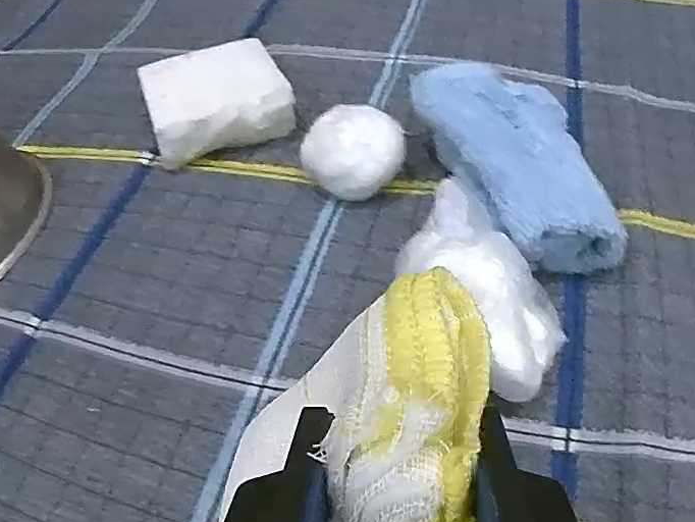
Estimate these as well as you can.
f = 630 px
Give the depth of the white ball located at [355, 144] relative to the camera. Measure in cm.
25.9 centimeters

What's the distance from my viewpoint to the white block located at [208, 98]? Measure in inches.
11.4 inches

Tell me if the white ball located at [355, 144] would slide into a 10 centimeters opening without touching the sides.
yep

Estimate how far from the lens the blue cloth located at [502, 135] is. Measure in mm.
246 millimeters

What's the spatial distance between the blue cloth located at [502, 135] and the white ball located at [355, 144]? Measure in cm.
6.1 centimeters

